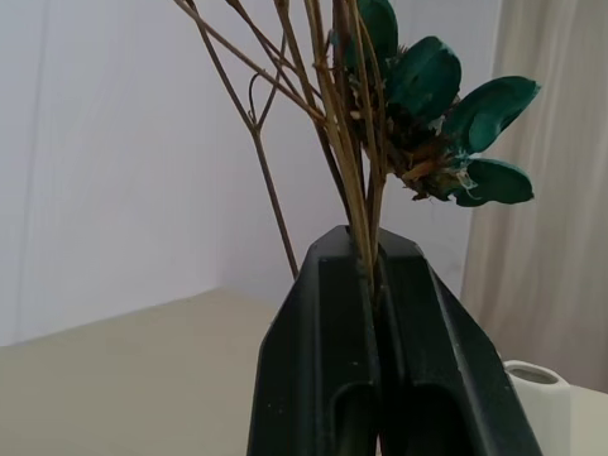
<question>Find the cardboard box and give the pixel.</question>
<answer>I can't tell, because I don't see any cardboard box.</answer>
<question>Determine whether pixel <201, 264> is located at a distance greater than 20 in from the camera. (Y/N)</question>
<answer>Y</answer>
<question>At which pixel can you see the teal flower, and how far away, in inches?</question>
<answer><448, 110>, 3.7 in</answer>
